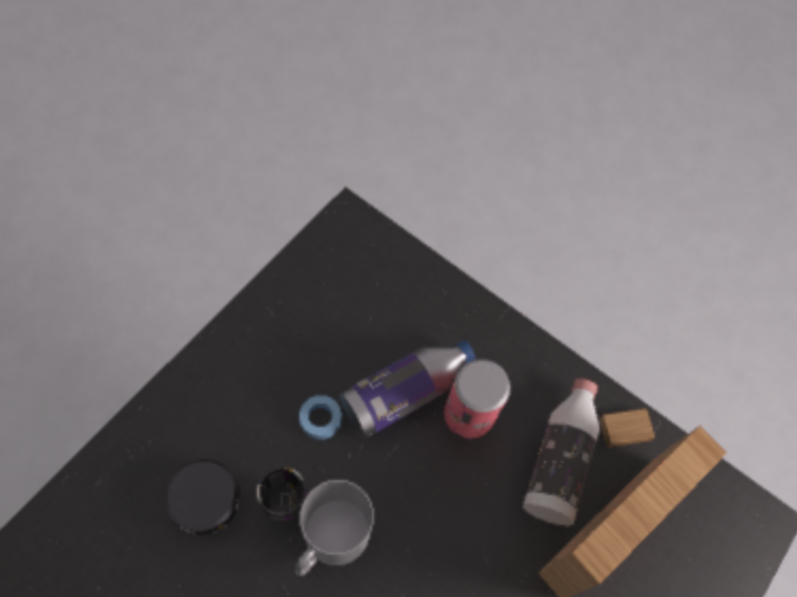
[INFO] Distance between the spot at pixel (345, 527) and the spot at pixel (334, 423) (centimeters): 13 centimeters
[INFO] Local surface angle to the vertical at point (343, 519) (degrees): 90 degrees
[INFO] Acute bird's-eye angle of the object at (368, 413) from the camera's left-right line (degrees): 32 degrees
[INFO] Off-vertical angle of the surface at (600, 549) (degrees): 90 degrees
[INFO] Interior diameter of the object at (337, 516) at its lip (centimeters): 8 centimeters
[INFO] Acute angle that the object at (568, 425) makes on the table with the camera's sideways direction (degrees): 69 degrees
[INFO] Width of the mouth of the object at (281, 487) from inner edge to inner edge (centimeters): 5 centimeters
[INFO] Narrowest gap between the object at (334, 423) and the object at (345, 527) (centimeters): 8 centimeters
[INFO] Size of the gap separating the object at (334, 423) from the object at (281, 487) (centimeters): 6 centimeters
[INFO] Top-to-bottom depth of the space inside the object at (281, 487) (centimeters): 7 centimeters
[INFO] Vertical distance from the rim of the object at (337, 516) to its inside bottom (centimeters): 10 centimeters
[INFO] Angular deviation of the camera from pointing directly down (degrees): 25 degrees
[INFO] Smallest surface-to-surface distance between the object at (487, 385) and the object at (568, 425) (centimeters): 7 centimeters
